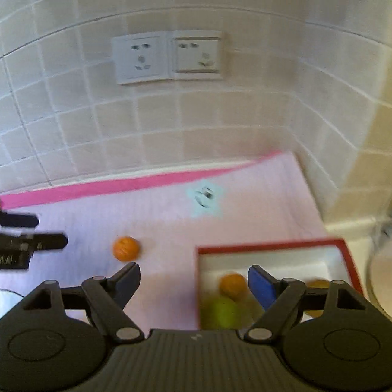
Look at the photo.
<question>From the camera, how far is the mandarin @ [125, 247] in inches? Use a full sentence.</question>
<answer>The mandarin @ [125, 247] is at a depth of 12.5 inches.</answer>
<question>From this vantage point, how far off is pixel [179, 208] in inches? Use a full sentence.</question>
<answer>The estimated depth of pixel [179, 208] from the camera is 15.8 inches.</answer>
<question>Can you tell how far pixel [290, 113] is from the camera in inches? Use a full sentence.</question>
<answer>The range from the camera to pixel [290, 113] is 15.8 inches.</answer>
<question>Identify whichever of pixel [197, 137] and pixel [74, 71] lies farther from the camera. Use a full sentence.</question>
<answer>Of the two, pixel [197, 137] and pixel [74, 71], the farther is pixel [197, 137].</answer>
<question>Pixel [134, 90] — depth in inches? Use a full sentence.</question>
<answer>Pixel [134, 90] appears at a camera distance of 13.4 inches.</answer>
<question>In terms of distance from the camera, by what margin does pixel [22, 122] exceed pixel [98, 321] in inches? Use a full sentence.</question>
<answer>The depth offset of pixel [22, 122] relative to pixel [98, 321] is 10.2 inches.</answer>
